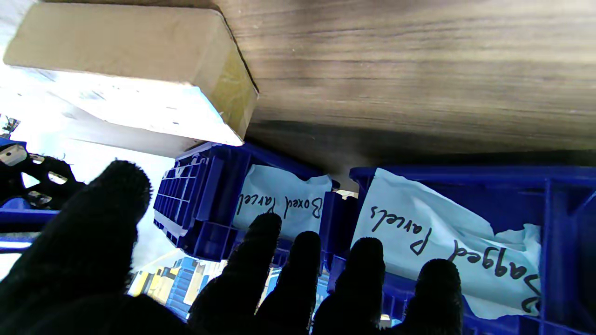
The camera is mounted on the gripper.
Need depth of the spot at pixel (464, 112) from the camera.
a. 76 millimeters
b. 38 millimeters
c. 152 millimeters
c.
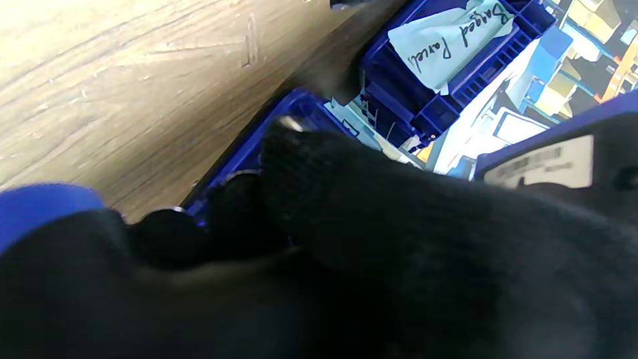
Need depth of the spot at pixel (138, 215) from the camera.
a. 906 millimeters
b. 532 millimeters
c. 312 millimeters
c.
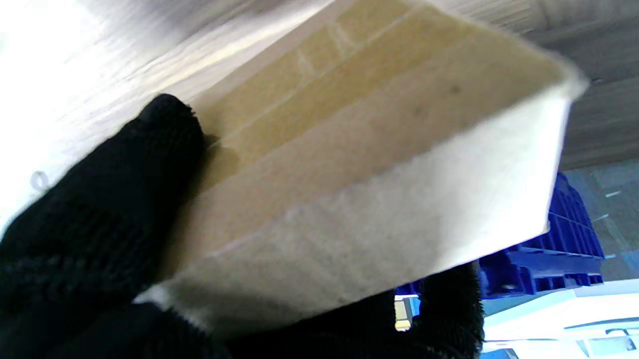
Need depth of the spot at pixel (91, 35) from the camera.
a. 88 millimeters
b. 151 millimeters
b.
